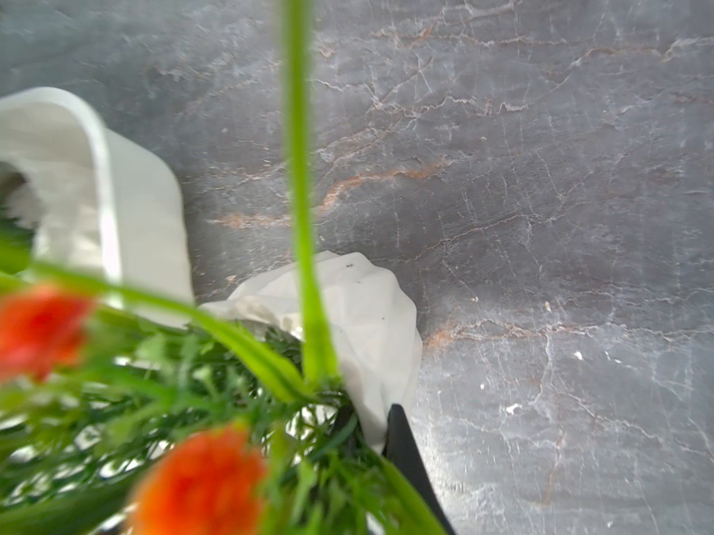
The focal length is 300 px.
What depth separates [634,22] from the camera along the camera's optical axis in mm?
165

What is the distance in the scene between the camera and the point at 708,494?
14.9 centimetres

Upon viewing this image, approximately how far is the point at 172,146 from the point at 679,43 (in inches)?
13.40

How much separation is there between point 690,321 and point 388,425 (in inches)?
7.25

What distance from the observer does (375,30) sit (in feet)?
0.667

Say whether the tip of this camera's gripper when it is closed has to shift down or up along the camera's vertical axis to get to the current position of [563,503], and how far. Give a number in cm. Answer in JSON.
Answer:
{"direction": "down", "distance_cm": 7.6}

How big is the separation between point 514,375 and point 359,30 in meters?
0.235

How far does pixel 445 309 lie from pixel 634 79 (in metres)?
0.168

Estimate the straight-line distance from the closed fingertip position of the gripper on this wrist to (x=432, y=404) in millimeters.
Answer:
102

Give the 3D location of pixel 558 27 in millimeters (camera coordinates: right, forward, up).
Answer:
(125, 175, 138)

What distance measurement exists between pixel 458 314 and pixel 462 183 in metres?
0.078

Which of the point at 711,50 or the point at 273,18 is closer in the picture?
the point at 711,50

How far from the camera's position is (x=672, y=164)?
15.8 centimetres

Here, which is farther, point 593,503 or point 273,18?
point 273,18

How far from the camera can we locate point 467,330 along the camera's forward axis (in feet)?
0.596

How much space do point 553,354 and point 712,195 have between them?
0.118m

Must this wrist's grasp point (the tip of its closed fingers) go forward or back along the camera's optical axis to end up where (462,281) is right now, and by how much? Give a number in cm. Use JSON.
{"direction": "forward", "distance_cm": 8.7}

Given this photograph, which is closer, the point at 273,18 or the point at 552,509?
the point at 552,509

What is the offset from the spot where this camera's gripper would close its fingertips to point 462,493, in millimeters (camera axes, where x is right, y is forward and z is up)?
(58, 83, -78)

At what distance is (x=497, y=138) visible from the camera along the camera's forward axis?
18.2cm

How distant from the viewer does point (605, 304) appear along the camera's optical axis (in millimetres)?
164

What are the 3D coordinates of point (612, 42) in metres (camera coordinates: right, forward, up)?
(0.154, 0.167, 0.126)

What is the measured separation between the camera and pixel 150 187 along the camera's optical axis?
19.4 centimetres

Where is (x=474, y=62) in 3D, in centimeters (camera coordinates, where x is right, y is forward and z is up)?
(7.6, 18.7, 12.4)

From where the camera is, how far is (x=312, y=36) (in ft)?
0.704
